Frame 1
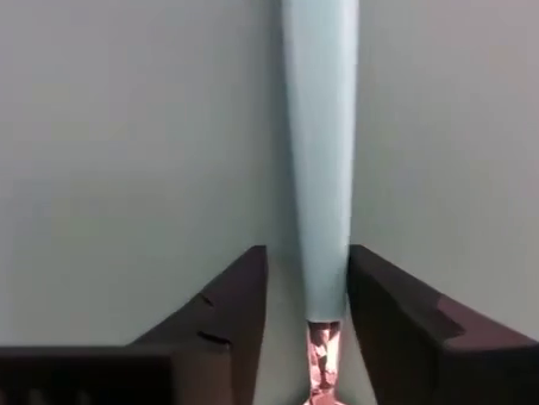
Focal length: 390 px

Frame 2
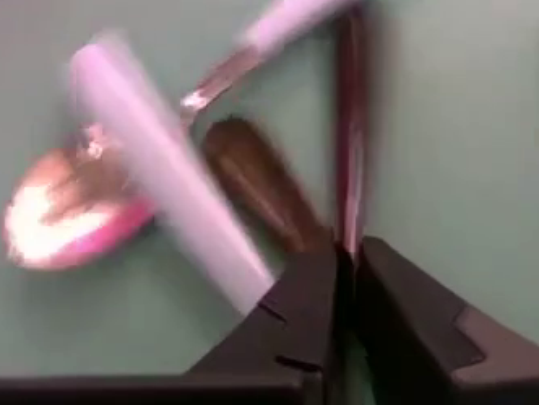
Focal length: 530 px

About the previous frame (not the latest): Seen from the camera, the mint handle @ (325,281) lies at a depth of 9.5 cm.
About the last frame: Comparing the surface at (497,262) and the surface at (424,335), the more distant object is the surface at (497,262).
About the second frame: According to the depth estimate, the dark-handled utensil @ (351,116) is 11.7 cm from the camera.
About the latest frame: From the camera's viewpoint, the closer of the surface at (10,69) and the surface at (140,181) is the surface at (140,181).
